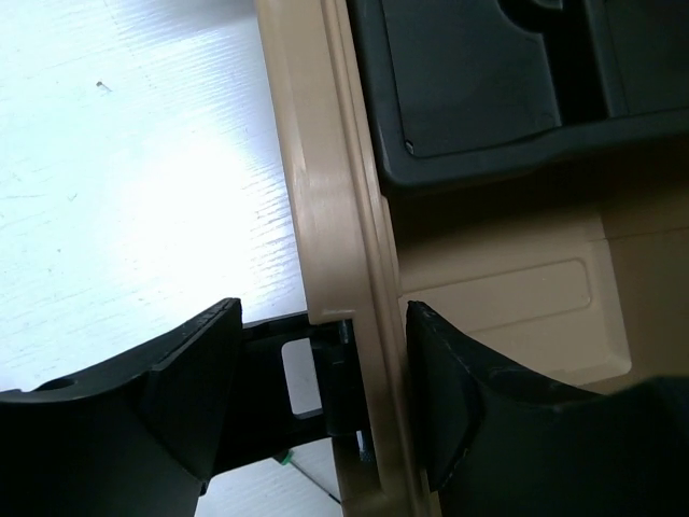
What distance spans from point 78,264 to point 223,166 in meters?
0.11

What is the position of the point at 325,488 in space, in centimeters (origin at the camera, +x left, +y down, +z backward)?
(0.7, 15.3, -28.5)

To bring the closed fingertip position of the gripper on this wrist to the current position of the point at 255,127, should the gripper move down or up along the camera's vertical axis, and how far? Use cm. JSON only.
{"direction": "up", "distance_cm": 10.9}

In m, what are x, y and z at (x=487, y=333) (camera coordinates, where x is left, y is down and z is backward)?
(-0.105, 0.049, -0.294)

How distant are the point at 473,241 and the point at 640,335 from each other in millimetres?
136

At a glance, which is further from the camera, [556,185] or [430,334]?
[556,185]

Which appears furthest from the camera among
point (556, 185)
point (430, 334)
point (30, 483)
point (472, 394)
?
point (556, 185)

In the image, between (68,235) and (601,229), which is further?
(601,229)

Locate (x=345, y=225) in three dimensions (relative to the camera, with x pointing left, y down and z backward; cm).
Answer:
(-0.2, -1.1, -12.1)

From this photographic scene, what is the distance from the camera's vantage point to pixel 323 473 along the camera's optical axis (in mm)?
285

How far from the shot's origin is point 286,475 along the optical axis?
11.13 inches

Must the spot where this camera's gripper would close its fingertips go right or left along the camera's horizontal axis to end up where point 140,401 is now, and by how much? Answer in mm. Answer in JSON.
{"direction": "left", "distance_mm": 30}

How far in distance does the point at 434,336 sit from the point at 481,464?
0.125 feet

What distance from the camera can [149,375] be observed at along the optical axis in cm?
8.0

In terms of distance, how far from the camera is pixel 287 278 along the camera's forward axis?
11.29 inches

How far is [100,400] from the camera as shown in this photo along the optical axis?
0.208 ft

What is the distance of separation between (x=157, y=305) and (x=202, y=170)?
9.4cm

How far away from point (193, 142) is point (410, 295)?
17.9 centimetres

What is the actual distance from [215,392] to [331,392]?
0.04m

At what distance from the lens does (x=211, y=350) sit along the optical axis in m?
0.12

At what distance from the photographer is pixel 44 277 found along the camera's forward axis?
0.27 m

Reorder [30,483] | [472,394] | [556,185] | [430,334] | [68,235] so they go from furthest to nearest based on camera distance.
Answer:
[556,185]
[68,235]
[430,334]
[472,394]
[30,483]

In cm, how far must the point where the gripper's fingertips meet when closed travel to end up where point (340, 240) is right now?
3.7

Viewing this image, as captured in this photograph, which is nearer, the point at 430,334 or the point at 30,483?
the point at 30,483

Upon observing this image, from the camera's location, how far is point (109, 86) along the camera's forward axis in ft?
0.91

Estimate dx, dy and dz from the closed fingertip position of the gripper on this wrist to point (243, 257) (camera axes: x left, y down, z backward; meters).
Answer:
(0.057, -0.020, -0.135)

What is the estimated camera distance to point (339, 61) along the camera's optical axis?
0.12m
